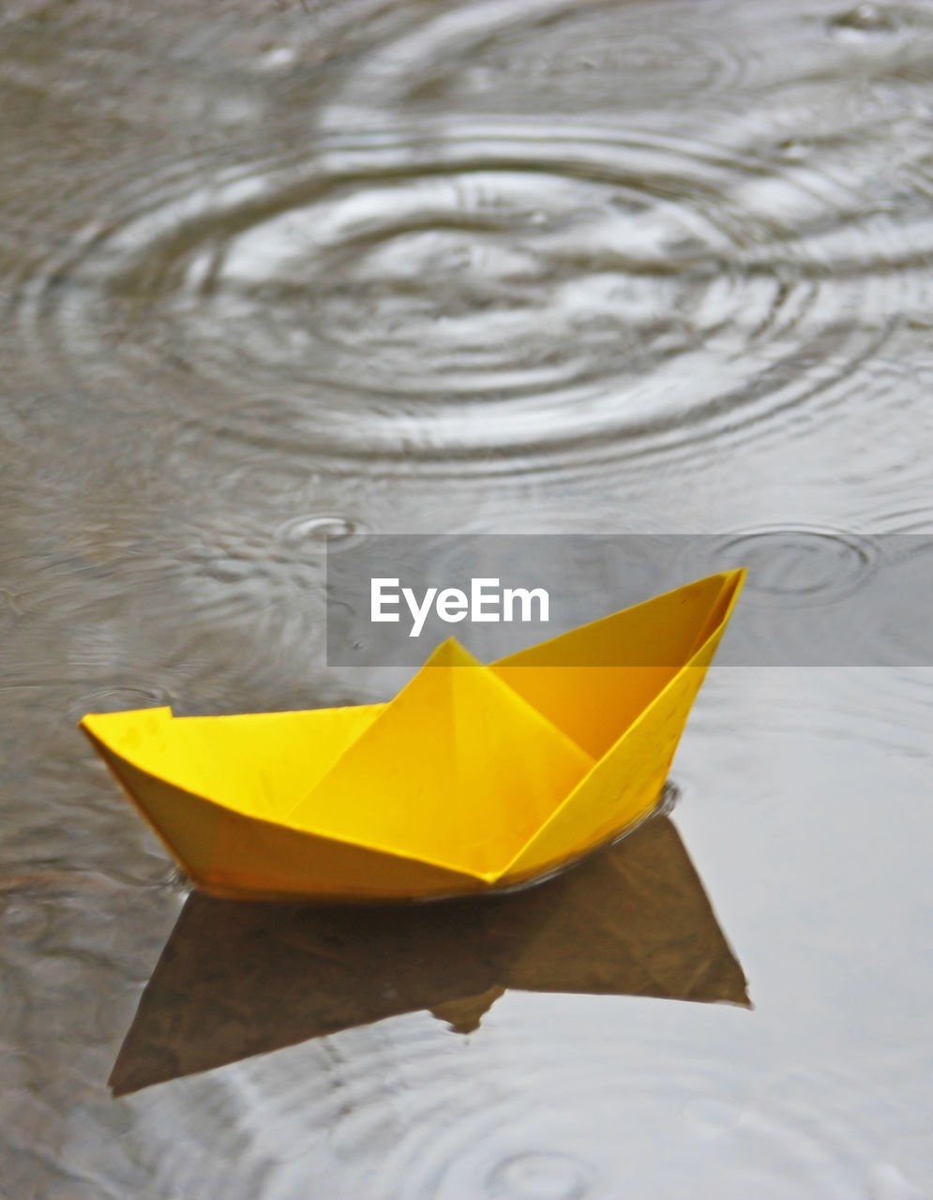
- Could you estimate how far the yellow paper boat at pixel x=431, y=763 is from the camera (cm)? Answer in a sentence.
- The distance between the camera and the yellow paper boat at pixel x=431, y=763 comes out to 56.1 cm.
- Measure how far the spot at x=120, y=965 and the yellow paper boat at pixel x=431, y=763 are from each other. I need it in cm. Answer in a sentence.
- The distance from the spot at x=120, y=965 to the yellow paper boat at pixel x=431, y=763 is 10.4 cm.
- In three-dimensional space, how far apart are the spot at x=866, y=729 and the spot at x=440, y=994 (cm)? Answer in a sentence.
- Between the spot at x=866, y=729 and the spot at x=440, y=994, the distance is 17.1 cm.
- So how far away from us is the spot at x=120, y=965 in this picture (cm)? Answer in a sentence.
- The photo places the spot at x=120, y=965 at a depth of 55.8 cm.
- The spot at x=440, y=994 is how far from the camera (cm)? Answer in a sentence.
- The spot at x=440, y=994 appears at a camera distance of 54.7 cm.
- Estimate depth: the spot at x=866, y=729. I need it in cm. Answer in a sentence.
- The spot at x=866, y=729 lies at roughly 62.8 cm from the camera.
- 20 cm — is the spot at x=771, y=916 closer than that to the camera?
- No
